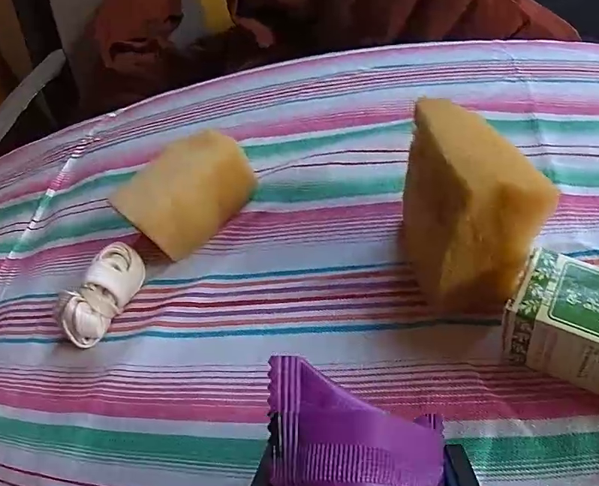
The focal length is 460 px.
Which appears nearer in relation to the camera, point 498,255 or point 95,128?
point 498,255

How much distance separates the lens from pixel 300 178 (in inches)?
9.79

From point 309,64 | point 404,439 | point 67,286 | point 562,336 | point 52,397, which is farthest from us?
point 309,64

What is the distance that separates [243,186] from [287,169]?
0.032 meters

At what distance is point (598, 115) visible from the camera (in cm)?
22.7

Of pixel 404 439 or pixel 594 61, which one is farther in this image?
pixel 594 61

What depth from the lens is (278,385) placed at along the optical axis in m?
0.099

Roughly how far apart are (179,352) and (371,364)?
0.085 m

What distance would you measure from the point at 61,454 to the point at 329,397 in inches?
6.02

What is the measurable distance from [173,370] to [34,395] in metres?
0.088

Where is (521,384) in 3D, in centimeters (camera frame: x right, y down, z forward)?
(7.7, 4.8, 14.2)

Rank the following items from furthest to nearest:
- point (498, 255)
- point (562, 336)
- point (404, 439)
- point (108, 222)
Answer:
point (108, 222), point (498, 255), point (562, 336), point (404, 439)

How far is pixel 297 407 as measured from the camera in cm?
9.5

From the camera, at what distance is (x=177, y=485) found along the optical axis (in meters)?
0.151

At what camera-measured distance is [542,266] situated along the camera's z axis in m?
0.139

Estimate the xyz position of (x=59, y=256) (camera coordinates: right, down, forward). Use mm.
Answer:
(-157, 2, 274)

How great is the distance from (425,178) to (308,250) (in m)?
0.068

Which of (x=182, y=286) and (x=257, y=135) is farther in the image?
(x=257, y=135)

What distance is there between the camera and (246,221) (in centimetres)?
23.6

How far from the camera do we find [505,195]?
0.424 ft

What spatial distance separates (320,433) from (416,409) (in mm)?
70

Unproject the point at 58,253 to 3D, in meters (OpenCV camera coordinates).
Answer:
(-0.159, 0.000, 0.276)

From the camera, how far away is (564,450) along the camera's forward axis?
12.1 centimetres
